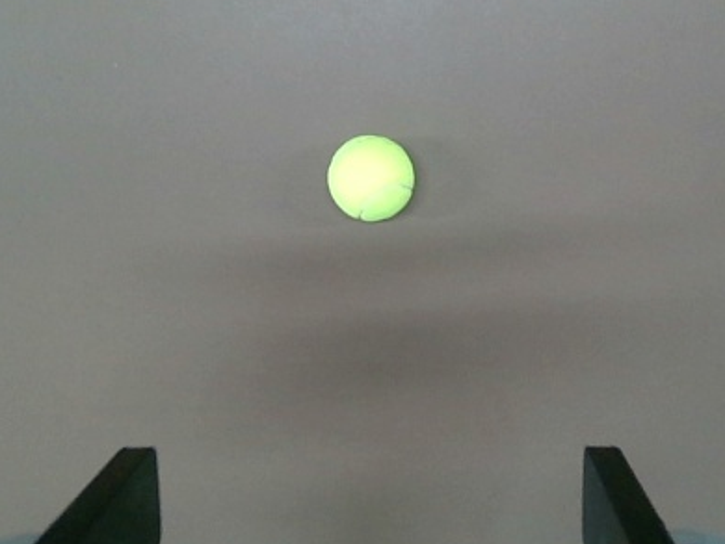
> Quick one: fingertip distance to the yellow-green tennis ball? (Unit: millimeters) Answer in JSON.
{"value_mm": 383}
